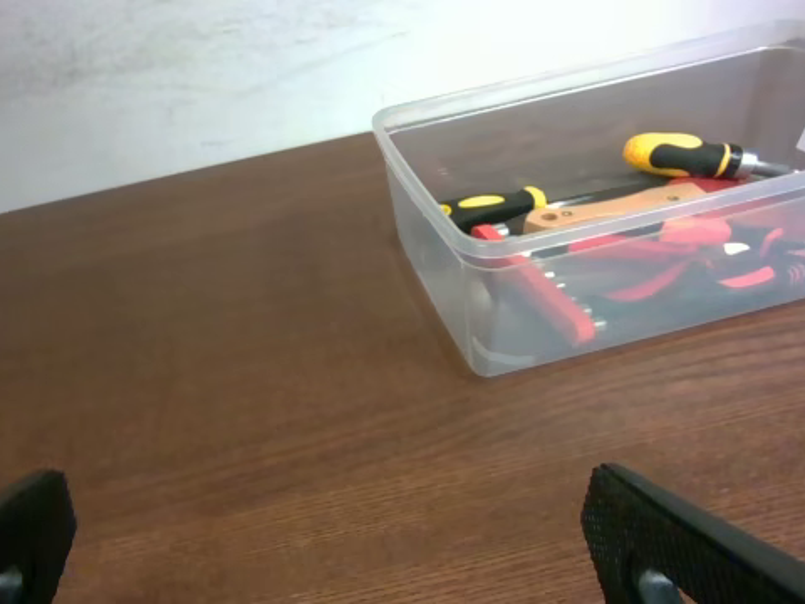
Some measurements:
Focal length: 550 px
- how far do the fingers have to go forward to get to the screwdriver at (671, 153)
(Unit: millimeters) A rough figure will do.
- Still 336 mm.
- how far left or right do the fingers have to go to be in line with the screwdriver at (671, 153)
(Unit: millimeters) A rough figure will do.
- Should be 250 mm right.
